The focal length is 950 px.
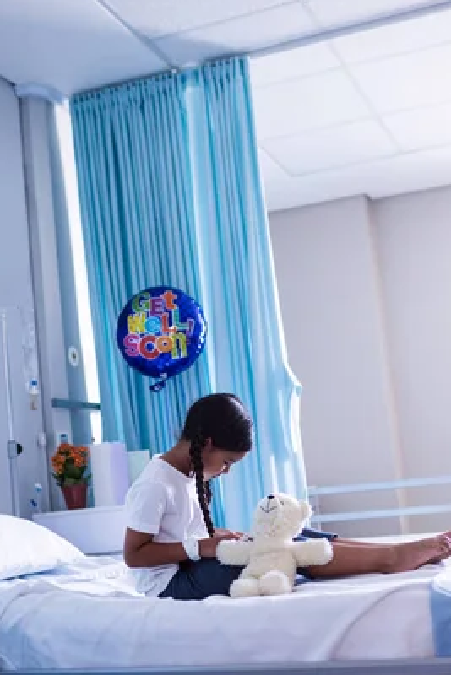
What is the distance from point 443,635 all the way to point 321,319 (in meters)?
4.24

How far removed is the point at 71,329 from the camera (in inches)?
165

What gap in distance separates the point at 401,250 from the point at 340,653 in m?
4.42

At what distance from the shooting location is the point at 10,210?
401cm

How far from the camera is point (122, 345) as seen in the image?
3.87 metres

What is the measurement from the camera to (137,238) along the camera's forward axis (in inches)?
163

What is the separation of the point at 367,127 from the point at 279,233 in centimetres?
139

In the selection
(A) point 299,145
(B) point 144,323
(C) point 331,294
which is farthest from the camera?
(C) point 331,294

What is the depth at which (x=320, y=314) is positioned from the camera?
600 cm

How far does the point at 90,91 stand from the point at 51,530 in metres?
1.98

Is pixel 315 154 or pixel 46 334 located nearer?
pixel 46 334

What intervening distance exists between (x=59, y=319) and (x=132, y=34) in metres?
1.21

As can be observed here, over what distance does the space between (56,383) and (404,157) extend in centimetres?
248

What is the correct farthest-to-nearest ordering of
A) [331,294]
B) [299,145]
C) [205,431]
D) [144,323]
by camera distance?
[331,294] → [299,145] → [144,323] → [205,431]

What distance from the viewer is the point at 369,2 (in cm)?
370

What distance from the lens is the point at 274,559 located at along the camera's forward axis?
7.48 ft

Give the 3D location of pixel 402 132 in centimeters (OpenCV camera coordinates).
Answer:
(92, -106, 499)

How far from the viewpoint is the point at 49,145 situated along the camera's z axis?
4315 millimetres

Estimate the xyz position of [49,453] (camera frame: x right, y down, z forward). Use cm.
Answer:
(-72, 48, 393)

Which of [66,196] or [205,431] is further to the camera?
[66,196]

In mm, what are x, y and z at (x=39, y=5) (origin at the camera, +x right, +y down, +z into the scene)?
(-672, -1200, 3560)

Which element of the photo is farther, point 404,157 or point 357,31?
point 404,157

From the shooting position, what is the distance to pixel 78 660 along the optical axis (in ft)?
6.76
